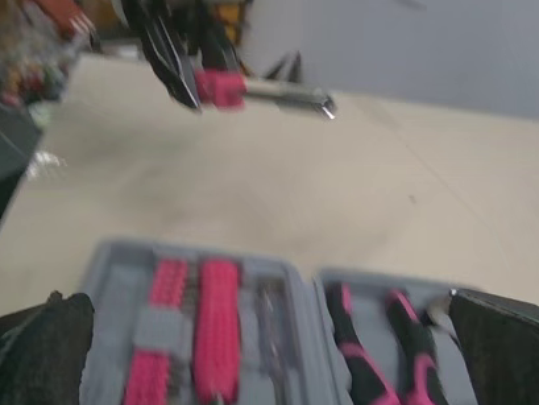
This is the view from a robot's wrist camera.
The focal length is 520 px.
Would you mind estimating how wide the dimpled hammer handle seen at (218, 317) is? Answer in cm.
2.1 centimetres

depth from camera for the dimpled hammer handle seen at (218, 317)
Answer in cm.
26.0 centimetres

